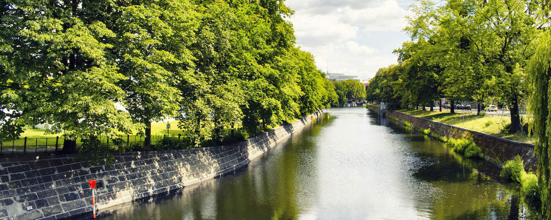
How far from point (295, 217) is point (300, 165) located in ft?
40.7

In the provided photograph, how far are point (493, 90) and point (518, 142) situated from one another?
13.6 ft

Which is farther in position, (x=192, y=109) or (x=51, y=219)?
(x=192, y=109)

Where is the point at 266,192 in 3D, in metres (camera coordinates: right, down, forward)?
(-0.53, 4.86, 19.19)

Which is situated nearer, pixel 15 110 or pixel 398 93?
pixel 15 110

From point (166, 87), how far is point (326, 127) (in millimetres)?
49055

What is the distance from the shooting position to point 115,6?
15789 mm

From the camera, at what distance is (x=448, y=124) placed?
133ft

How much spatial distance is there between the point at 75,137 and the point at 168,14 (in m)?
7.77

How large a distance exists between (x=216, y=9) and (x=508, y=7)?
2326cm

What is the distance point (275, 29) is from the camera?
3541 centimetres

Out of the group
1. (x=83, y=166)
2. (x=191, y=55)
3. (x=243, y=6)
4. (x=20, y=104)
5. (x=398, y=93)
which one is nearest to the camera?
(x=20, y=104)

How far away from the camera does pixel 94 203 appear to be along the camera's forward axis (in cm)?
1525

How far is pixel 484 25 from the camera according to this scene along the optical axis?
27688mm

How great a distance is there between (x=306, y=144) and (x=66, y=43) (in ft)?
99.5

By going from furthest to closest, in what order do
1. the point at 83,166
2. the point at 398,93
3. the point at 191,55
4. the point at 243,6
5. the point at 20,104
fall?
the point at 398,93 > the point at 243,6 > the point at 191,55 > the point at 83,166 > the point at 20,104

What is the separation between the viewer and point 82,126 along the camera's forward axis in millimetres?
13438

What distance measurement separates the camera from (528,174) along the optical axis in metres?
19.2

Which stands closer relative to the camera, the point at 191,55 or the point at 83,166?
the point at 83,166

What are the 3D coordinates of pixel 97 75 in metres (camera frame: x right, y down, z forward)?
(-7.31, -1.42, 13.45)

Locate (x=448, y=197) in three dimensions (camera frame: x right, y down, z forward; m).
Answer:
(9.55, 4.84, 18.06)

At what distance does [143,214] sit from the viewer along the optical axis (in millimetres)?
15305

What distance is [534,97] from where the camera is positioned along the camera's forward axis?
12781mm
